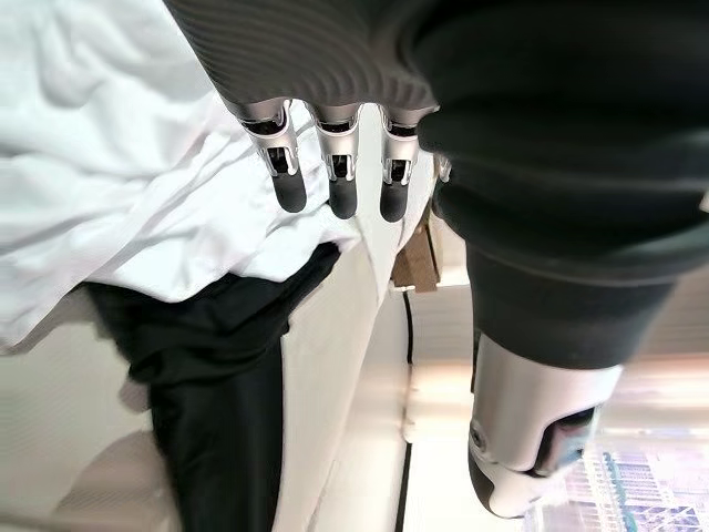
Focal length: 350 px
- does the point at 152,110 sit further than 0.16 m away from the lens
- Yes
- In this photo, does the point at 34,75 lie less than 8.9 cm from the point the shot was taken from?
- No
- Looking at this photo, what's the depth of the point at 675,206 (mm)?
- 49 mm
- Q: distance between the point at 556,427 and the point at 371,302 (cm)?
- 62.8 cm
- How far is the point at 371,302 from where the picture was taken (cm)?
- 69.9 cm
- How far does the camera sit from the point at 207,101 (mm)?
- 249 mm
